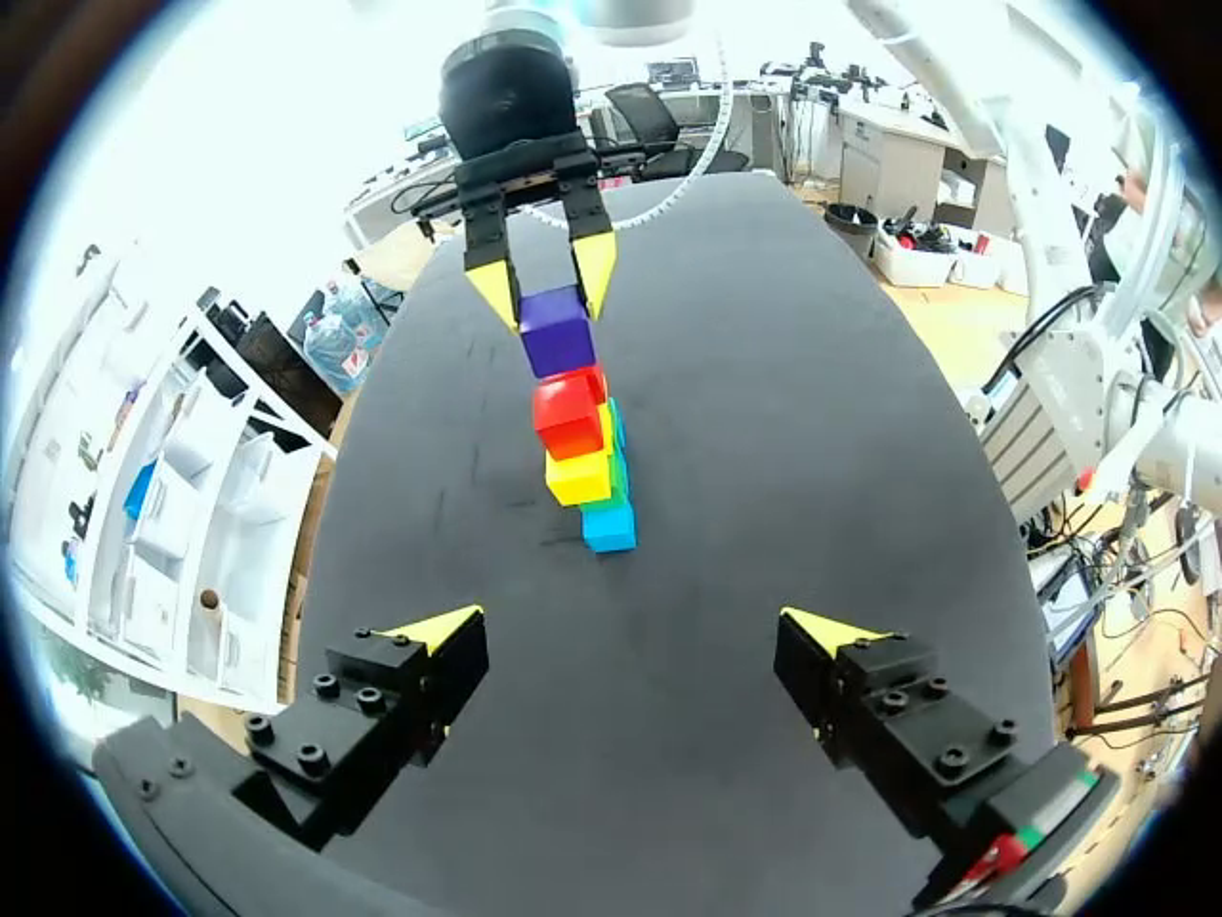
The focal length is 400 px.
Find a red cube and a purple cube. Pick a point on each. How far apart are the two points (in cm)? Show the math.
Red cube: at (566, 421), depth ≈ 19.9 cm
Purple cube: at (558, 342), depth ≈ 17.4 cm
Offset across the image ≈ 3.3 cm
Depth offset = 19.9 - 17.4 = 2.5 cm
Straight-line distance = √(offset across the image² + depth offset²) = √(3.3² + 2.5²) = 4.1 cm
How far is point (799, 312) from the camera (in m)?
0.377
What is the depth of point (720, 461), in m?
0.306
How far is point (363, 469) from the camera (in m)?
0.378
